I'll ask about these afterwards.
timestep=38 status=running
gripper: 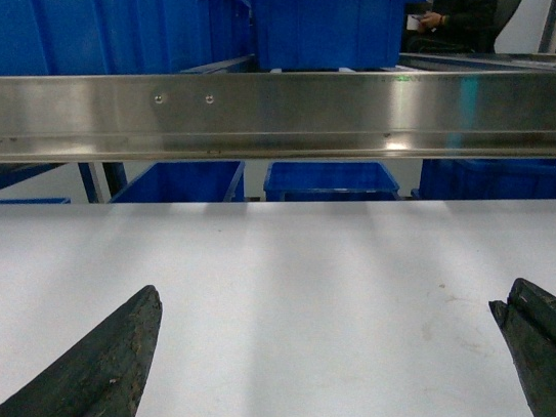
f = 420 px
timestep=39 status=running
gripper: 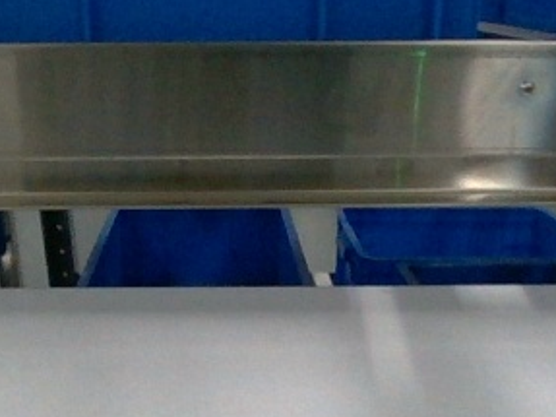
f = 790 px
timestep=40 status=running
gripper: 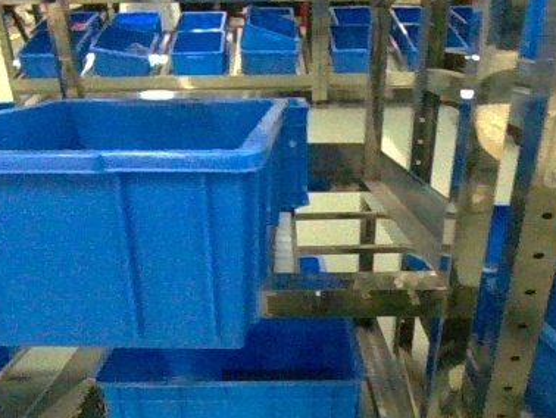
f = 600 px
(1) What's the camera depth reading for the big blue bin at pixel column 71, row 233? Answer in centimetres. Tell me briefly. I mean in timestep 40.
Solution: Close to 47.0 centimeters.
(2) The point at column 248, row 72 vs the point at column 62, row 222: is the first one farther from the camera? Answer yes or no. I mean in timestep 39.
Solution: No
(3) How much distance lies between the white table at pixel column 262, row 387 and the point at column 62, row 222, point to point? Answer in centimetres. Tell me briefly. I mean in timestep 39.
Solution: Best guess: 85.6 centimeters.
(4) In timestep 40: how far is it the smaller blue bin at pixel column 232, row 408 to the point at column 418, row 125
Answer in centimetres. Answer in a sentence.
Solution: The distance is about 62.1 centimeters.
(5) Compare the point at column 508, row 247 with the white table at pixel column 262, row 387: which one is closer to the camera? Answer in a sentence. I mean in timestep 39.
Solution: The white table at pixel column 262, row 387 is nearer.
